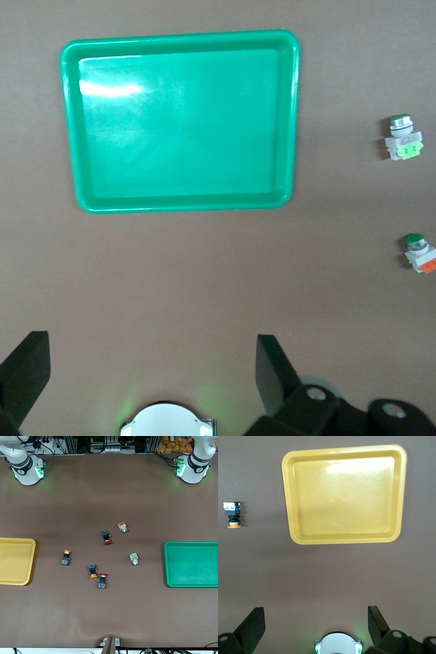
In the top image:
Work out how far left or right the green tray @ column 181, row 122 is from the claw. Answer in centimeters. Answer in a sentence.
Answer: Measured left/right from the fingertips, the green tray @ column 181, row 122 sits 1.8 cm right.
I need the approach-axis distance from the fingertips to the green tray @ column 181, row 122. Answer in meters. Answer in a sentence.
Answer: Looking down the gripper's axis, the fingertips are behind the green tray @ column 181, row 122 by 0.391 m.
